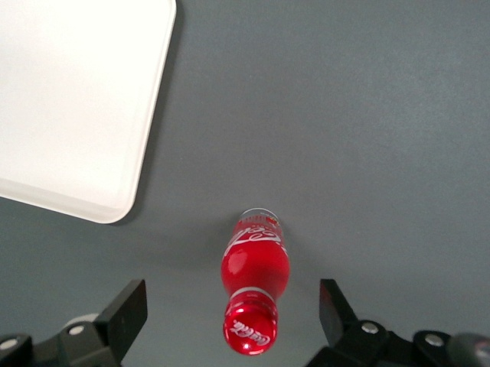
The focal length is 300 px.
Q: lateral offset of the bottle at <256, 261> from the end effector's fingertips. Give it in centimetres.
-> right by 1.5 centimeters
How far away along the pointing direction is the bottle at <256, 261> from the gripper fingertips?
1) 2.3 centimeters
2) 1.7 centimeters
3) 3.3 centimeters
4) 4.7 centimeters
-> 4
